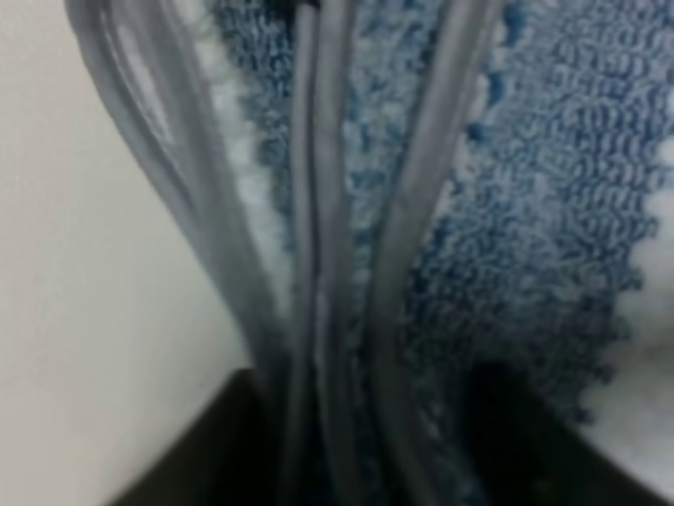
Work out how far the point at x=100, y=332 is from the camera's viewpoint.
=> The z-distance from the camera to the point at x=100, y=332 is 117 mm.
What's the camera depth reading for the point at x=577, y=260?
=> The camera is separated from the point at x=577, y=260 by 102 mm.
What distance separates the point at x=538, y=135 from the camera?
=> Looking through the camera, the point at x=538, y=135 is about 100 mm away.
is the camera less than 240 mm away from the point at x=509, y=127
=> Yes.
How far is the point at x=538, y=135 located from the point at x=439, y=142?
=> The real-world distance between the point at x=538, y=135 and the point at x=439, y=142 is approximately 15 mm.
